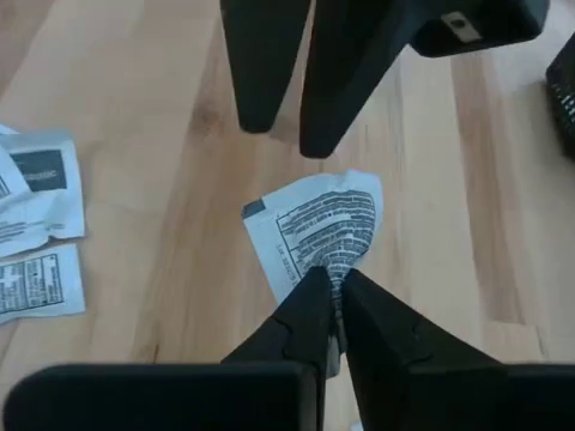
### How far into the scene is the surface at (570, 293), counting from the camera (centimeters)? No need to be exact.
23

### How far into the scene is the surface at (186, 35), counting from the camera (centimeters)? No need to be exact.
24

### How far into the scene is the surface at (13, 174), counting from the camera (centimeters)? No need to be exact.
17

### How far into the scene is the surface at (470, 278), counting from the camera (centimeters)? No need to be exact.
22

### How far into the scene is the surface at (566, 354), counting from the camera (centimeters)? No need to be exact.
22

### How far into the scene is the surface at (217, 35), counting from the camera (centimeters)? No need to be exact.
24

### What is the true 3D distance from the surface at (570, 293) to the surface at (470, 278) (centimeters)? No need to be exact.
7

